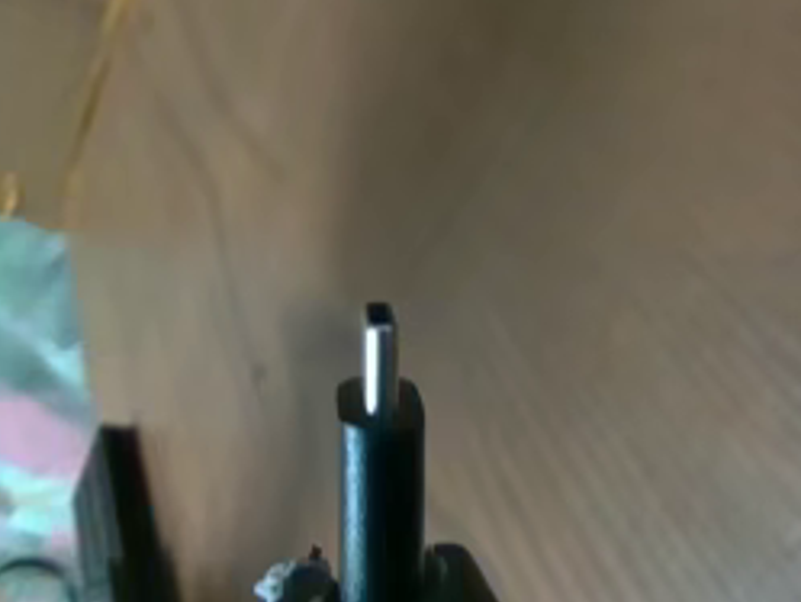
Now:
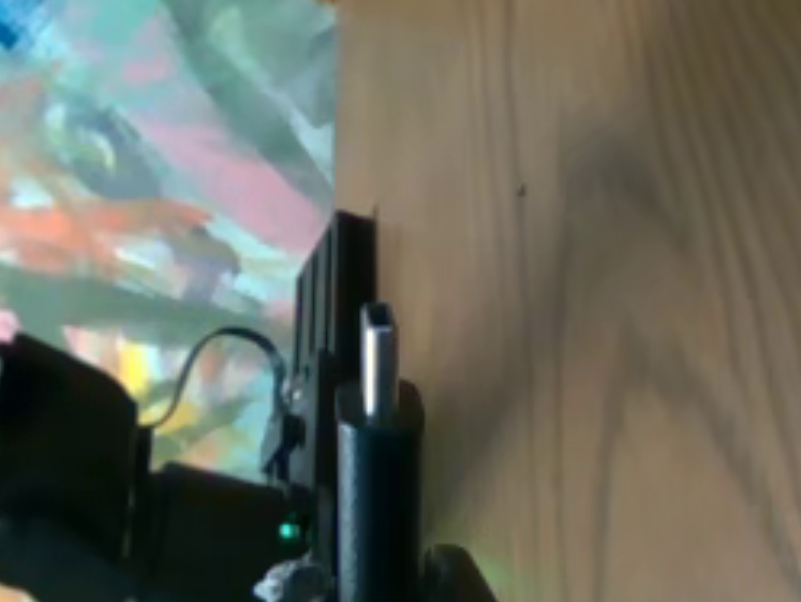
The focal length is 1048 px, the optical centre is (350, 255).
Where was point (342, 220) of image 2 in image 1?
[106, 434]
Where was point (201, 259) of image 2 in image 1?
out of view
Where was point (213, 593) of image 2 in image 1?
out of view
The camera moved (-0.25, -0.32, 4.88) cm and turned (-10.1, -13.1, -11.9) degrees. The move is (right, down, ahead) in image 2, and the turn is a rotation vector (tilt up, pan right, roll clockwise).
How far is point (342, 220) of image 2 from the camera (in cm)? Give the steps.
Match in image 1: (106, 434)
Lens distortion: small
With the camera's turn undone = (106, 434) rotated by (10.1, 13.1, 11.9) degrees = (339, 218)
Disparity in x = 339 − 342 = -3 px, too small to triangulate
Depth by eye ≈ 56.5 cm
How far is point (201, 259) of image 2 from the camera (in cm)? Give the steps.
Match in image 1: out of view, so can't triangulate
Depth by eye ≈ 110.1 cm
